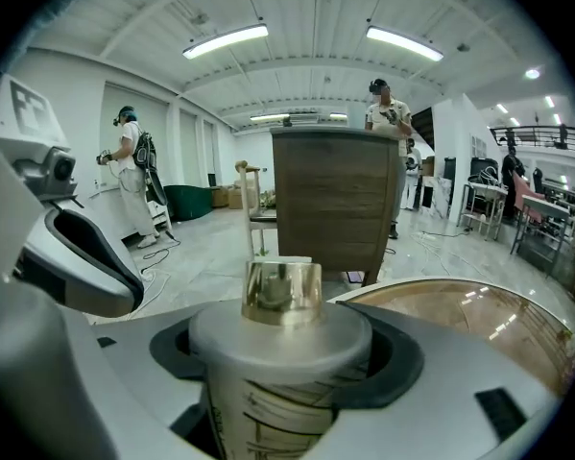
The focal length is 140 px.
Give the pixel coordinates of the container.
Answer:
(275, 421)

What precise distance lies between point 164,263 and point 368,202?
1.559m

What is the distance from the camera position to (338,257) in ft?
1.905

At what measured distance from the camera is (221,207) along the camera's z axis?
3.507m

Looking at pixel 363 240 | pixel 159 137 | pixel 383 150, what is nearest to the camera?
pixel 383 150

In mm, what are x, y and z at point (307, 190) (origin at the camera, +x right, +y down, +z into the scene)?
(70, -136, 492)

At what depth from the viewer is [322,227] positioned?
21.13 inches

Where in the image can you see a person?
[389,108]

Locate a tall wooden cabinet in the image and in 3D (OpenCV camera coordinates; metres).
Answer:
(337,194), at (0.176, -0.125, 0.492)

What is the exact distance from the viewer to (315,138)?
429 mm

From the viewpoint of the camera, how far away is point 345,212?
1.683 feet

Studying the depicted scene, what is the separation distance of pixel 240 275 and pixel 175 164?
3107mm

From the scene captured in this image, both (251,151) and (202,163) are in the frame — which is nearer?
(202,163)

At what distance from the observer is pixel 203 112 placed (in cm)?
301.6

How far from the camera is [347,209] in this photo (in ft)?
1.670

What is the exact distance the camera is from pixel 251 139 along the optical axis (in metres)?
4.904

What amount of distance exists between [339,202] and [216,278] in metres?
0.895

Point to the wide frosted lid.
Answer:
(228, 338)

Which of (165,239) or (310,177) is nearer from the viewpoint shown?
(310,177)

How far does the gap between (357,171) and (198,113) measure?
451.2 centimetres

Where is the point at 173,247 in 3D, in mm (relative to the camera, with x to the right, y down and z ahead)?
(-1283, 195, 1374)

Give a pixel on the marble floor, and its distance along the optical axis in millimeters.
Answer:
(199, 277), 911 millimeters
